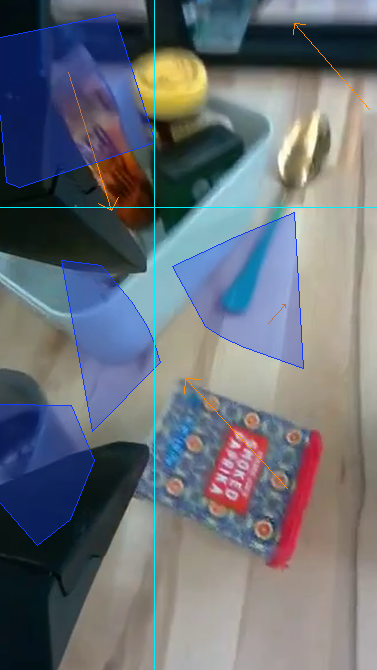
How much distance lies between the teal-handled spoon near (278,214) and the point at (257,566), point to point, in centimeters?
about 25.3 cm
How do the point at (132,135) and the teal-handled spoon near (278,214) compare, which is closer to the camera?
the point at (132,135)
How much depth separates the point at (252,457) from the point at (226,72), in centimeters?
about 24.2 cm
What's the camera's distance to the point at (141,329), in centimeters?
about 24.0 cm
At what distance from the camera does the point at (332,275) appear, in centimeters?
about 27.9 cm
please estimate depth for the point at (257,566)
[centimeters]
about 19.7 cm
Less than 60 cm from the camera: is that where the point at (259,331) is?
yes
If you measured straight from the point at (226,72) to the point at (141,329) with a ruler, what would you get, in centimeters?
about 36.1 cm
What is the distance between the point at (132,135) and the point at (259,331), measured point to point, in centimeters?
about 16.6 cm
